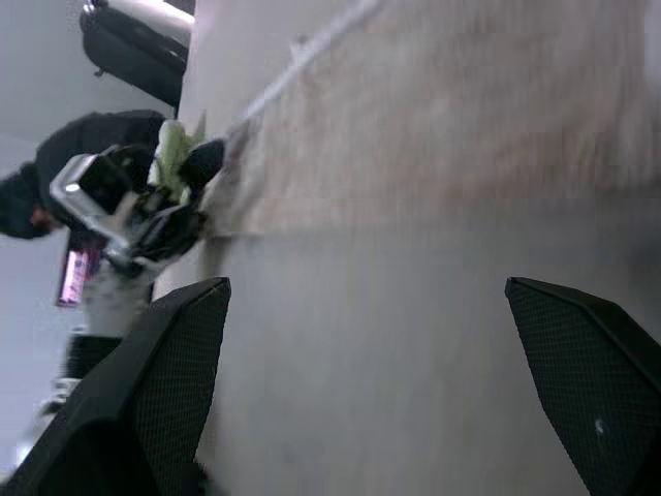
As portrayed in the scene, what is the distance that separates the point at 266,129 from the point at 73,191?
0.547ft

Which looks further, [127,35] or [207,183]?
[127,35]

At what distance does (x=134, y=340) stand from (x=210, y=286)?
26mm

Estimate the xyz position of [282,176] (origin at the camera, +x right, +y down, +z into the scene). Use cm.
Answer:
(-2.9, -4.9, 27.7)

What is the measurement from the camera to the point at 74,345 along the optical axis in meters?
0.389

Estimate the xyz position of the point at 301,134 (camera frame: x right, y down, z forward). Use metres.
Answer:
(-0.015, -0.072, 0.259)

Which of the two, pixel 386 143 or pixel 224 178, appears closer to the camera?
pixel 386 143

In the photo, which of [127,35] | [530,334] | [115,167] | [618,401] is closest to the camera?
[618,401]

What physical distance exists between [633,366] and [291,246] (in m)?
0.210

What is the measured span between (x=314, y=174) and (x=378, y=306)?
0.094 m

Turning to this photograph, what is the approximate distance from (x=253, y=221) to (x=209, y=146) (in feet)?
0.397

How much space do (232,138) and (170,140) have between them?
73 mm

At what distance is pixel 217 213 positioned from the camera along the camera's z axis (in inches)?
15.48

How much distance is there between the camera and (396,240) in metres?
0.181

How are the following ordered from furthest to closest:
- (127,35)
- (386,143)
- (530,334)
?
(127,35) → (386,143) → (530,334)

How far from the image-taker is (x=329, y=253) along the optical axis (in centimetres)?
22.4

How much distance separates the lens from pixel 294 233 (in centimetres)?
25.7

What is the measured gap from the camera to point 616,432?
0.064 m

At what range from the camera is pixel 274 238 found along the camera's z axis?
0.282m

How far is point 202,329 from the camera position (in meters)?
0.082

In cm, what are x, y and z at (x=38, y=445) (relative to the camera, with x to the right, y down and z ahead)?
(-3.8, 2.6, 5.3)

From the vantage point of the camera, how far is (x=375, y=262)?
192 millimetres

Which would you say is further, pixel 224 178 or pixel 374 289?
pixel 224 178
